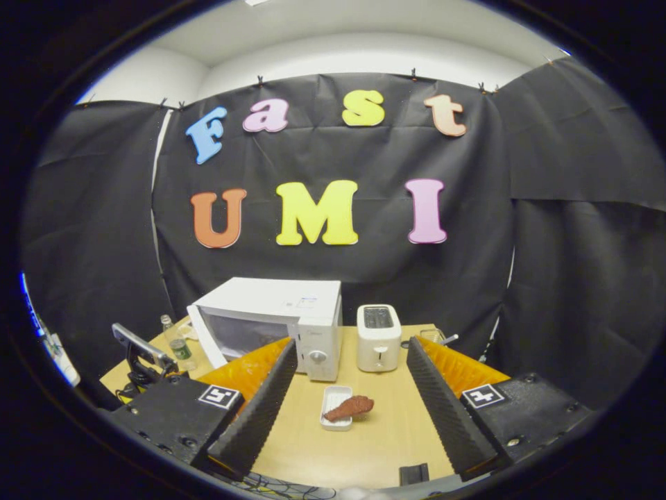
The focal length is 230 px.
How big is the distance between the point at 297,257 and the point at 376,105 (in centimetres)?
88.5

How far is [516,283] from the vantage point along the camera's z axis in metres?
0.721

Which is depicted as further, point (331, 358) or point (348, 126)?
point (348, 126)

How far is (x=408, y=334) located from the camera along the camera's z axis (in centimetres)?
76.3

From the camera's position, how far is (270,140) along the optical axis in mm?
878

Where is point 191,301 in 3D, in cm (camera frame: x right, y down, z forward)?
(-80.1, 31.8, 103.3)

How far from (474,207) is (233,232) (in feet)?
3.570

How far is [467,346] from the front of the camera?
0.861m

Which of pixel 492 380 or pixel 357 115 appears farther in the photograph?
pixel 357 115

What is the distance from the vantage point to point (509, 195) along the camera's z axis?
2.472 feet

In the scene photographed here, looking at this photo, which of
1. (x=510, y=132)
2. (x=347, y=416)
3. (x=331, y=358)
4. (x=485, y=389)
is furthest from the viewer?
(x=510, y=132)

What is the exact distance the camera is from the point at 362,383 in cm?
51.5

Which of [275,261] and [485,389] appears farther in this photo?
[275,261]

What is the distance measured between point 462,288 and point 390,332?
1.690 feet

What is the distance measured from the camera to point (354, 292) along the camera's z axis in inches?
36.73

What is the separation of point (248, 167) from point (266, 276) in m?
0.570

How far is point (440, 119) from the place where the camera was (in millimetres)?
786

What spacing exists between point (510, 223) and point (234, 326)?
120.6 centimetres

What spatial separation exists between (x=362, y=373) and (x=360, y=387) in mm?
63

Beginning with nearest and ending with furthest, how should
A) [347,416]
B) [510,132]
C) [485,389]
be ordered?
[485,389], [347,416], [510,132]

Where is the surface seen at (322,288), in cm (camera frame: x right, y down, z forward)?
(-3.4, 13.4, 67.9)

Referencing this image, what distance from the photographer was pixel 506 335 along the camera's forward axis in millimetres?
722

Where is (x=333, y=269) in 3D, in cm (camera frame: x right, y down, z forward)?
(0.1, 9.2, 94.5)
